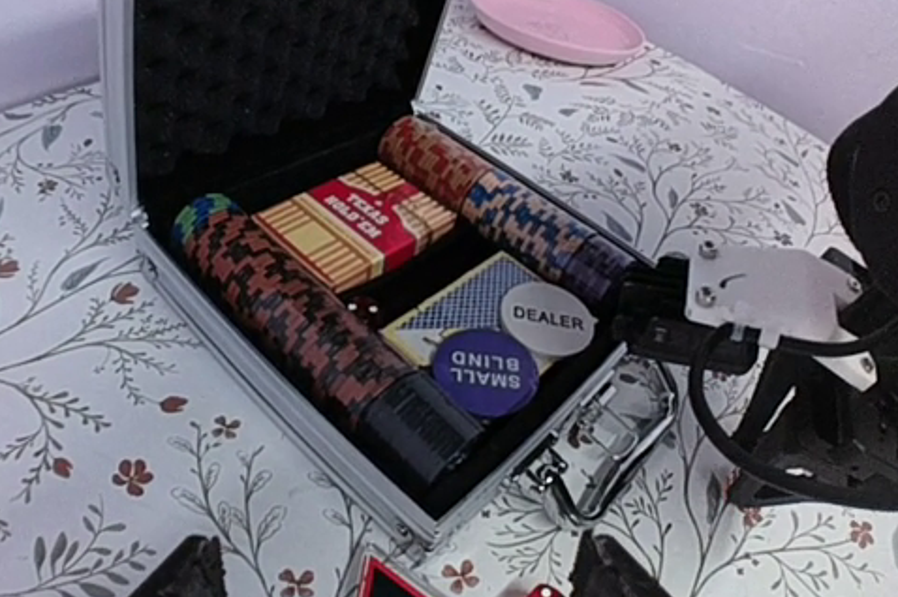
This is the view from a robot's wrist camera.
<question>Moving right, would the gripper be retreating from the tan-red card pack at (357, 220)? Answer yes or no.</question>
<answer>Yes</answer>
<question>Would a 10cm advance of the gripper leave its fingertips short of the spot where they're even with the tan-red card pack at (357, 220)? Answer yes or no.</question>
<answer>Yes</answer>
